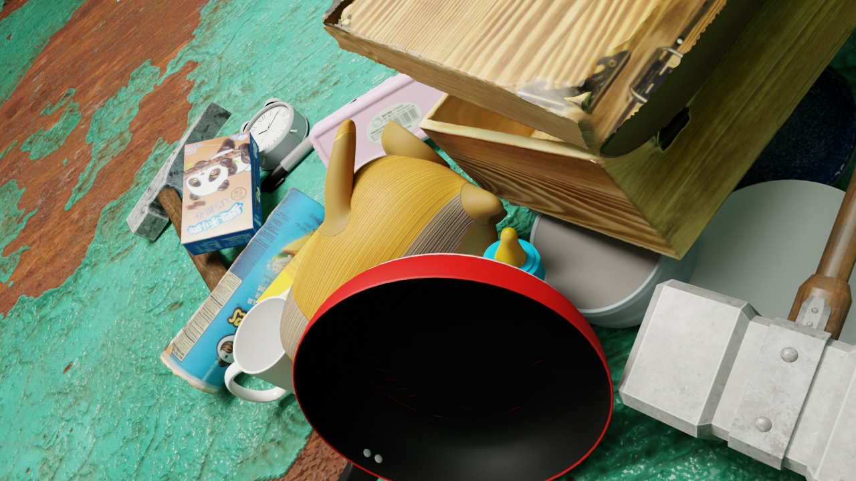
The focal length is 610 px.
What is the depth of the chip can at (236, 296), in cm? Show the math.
Edge pixels: (308, 195), (185, 379)
Actual span across the line of sight ≈ 24.1 cm
Span in the image = √((308 − 185)² + (379 − 195)²) = 221 px
Depth = focal length × actual span / span in the image = 610 × 24.1 / 221 = 66.5 cm
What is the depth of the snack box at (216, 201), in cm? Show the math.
Edge pixels: (218, 137), (218, 251)
Actual span across the line of sight ≈ 13.9 cm
Span in the image = 251 − 137 = 114 px
Depth = focal length × actual span / span in the image = 610 × 13.9 / 114 = 74.4 cm
